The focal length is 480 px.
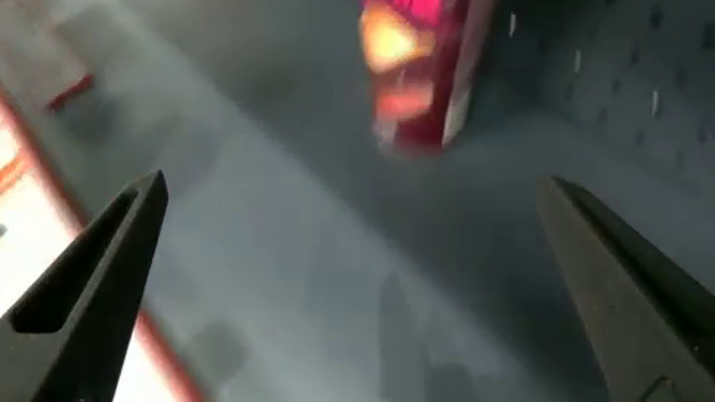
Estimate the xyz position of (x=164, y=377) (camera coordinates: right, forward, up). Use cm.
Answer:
(-12.0, 28.9, -11.0)

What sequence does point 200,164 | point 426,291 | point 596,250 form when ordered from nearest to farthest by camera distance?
point 596,250 → point 426,291 → point 200,164

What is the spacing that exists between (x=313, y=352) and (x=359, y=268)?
0.198ft

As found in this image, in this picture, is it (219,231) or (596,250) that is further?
(219,231)

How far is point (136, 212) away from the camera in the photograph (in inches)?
3.96

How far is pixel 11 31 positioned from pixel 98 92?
0.083 metres

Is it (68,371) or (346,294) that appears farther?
(346,294)

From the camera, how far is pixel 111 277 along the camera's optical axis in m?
0.087

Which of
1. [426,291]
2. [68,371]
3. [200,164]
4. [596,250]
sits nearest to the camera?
[68,371]

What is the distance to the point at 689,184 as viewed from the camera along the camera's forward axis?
1.017 feet

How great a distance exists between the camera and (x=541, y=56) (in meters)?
0.328

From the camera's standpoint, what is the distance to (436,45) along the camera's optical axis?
259 mm

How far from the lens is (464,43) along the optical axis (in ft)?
0.873

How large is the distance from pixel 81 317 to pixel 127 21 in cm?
46.6

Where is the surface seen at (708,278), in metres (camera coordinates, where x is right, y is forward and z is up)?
(0.208, 0.300, -0.046)

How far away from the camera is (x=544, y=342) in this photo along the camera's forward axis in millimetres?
285

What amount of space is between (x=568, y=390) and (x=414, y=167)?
16.6 centimetres

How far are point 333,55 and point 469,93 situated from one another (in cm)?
14.0

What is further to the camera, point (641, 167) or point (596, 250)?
point (641, 167)

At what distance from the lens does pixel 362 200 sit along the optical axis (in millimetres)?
336

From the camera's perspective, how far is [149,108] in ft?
1.300

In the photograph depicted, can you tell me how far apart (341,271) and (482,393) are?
4.28 inches

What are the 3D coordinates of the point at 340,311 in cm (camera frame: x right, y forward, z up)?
(-1.1, 30.0, -6.9)
